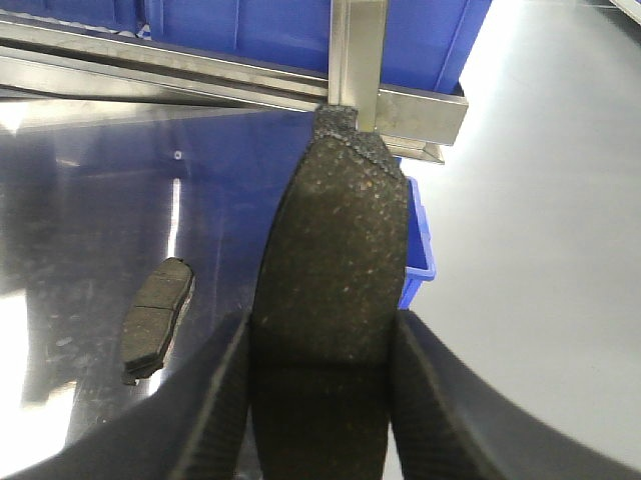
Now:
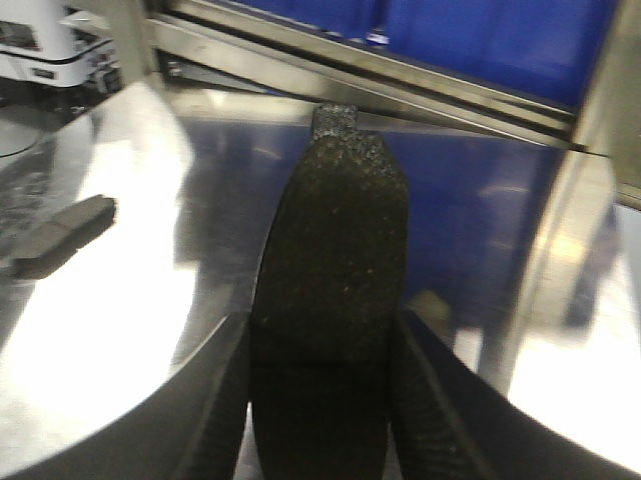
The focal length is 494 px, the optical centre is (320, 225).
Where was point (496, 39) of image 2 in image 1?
[249, 19]
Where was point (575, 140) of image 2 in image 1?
[330, 102]
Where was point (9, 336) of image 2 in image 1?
out of view
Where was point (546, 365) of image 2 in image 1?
hidden
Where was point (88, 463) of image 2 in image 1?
on the gripper
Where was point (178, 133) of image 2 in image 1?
out of view
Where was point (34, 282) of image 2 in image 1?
out of view
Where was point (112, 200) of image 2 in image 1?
out of view
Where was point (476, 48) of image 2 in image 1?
[234, 29]
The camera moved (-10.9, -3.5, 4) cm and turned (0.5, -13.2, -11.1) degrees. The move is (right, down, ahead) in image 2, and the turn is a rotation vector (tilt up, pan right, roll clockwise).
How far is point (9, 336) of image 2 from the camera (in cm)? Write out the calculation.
Match in image 1: out of view, so can't triangulate
Depth by eye ≈ 35.6 cm
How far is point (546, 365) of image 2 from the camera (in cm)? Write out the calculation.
Match in image 1: hidden, so can't triangulate
Depth by eye ≈ 35.3 cm
